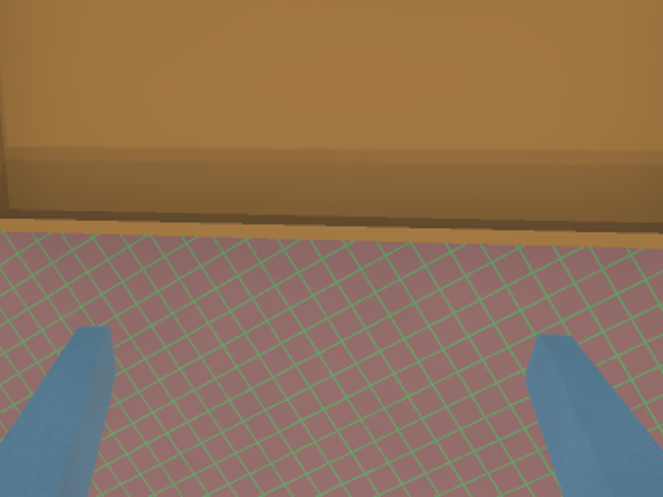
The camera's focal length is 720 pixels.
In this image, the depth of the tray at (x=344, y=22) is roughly 211 millimeters.
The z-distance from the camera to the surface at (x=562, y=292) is 231 millimeters.
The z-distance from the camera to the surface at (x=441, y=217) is 224 millimeters.
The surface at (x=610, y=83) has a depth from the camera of 211 millimeters.
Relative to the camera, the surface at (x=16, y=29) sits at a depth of 218 millimeters.
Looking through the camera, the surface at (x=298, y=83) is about 216 millimeters away.
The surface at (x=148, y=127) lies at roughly 223 millimeters from the camera.
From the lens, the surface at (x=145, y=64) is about 218 millimeters away.
